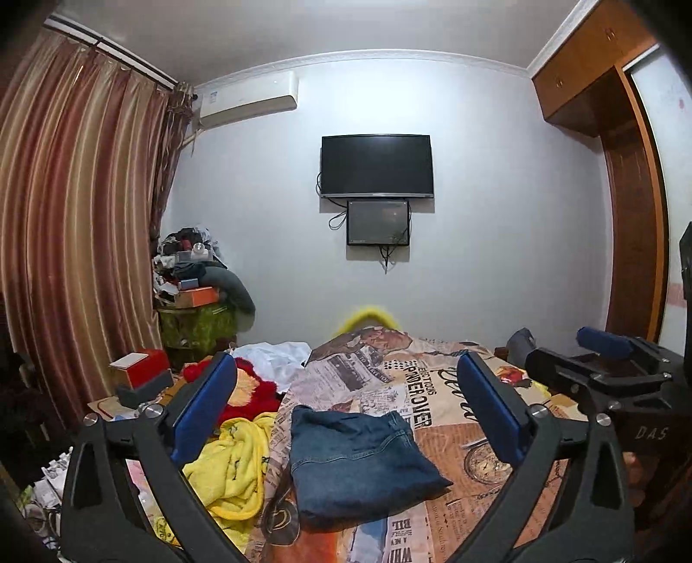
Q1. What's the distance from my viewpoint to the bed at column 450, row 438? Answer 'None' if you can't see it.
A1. Estimated at 1.6 feet.

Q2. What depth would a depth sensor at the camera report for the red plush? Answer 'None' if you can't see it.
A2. 2.3 feet or so.

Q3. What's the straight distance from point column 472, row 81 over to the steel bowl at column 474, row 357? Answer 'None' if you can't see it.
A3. None

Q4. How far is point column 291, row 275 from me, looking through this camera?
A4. Its depth is about 6.1 feet.

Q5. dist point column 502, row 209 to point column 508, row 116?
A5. Looks like 2.6 feet.

